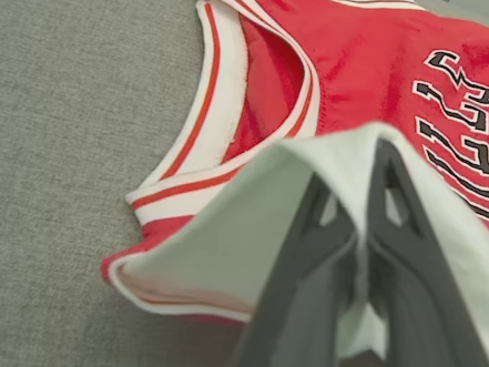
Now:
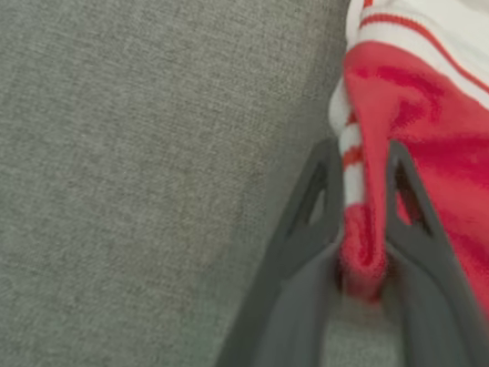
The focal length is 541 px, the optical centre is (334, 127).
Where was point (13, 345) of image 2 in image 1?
out of view
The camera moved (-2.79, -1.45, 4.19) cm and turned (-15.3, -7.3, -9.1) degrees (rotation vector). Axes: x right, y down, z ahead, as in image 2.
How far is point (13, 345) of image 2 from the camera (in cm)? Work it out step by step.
Same point in image 1: out of view, so can't triangulate
Estimated depth ≈ 11.9 cm
